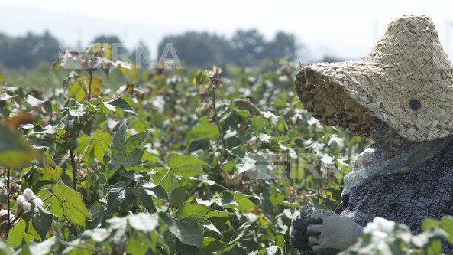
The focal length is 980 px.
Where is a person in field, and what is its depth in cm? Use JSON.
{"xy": [409, 153], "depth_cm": 235.3}
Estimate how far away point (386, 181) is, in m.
2.40
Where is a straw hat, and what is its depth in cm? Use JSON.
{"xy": [398, 87], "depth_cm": 236.2}
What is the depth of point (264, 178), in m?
2.92
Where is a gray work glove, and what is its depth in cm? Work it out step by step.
Location: (331, 233)
Edges: (307, 231), (362, 233)
Size in pixels = √((362 - 307)² + (233 - 231)²) = 55 px
True size ≈ 11.9 cm
Distance = focal length · true size / size in pixels = 980 · 11.9 / 55 = 212.0 cm
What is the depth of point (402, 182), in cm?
237.3
